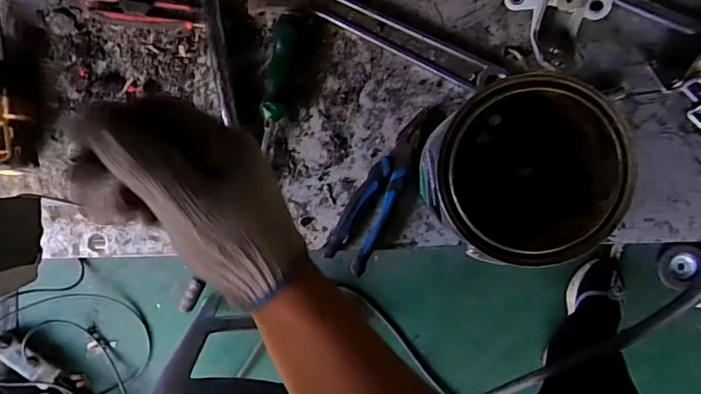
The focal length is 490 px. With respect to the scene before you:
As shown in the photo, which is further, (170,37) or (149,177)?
(170,37)

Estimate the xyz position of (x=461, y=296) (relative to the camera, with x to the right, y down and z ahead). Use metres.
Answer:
(0.239, 0.216, 1.075)

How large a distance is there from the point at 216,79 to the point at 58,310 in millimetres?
868

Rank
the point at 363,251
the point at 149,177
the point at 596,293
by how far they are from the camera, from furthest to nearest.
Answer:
the point at 596,293, the point at 363,251, the point at 149,177

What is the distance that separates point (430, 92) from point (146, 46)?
1.099 feet

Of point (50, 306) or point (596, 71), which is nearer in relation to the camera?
point (596, 71)

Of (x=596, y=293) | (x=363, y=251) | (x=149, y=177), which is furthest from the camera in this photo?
(x=596, y=293)

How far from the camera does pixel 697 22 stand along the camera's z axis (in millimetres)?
553

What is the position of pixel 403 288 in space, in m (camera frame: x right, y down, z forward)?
(0.115, 0.203, 1.092)

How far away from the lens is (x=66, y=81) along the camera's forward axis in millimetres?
579

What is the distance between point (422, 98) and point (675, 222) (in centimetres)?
31.2

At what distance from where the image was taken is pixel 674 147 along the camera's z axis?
22.48 inches

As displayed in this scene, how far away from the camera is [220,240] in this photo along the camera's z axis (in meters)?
0.265

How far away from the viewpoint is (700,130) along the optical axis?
565 millimetres

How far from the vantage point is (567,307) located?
108.6cm

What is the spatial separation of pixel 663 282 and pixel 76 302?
4.274ft

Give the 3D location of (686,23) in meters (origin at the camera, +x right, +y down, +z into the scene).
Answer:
(0.358, -0.185, 0.556)

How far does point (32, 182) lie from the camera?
0.586 m

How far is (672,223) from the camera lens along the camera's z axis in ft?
1.860

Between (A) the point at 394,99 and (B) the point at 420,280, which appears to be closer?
(A) the point at 394,99

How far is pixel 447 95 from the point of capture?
0.569 meters

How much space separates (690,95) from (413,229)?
0.314 m

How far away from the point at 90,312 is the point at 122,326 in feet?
0.273
